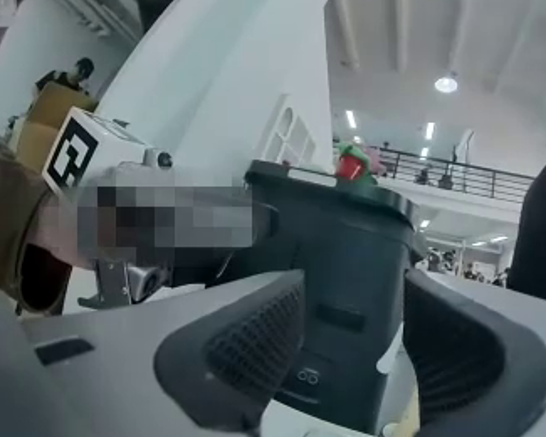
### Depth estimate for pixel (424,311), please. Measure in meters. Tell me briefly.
From the lens, pixel (424,311) is about 0.089 m away.

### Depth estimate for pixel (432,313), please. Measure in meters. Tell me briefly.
From the lens, pixel (432,313) is about 0.083 m away.

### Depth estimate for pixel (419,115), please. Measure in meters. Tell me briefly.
From the lens, pixel (419,115) is about 5.344 m away.

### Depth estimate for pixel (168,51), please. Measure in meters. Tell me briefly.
From the lens, pixel (168,51) is about 1.092 m away.

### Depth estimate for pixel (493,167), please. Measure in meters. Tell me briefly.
From the lens, pixel (493,167) is about 4.455 m away.

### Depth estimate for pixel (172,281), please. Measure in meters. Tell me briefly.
From the lens, pixel (172,281) is about 0.265 m away.

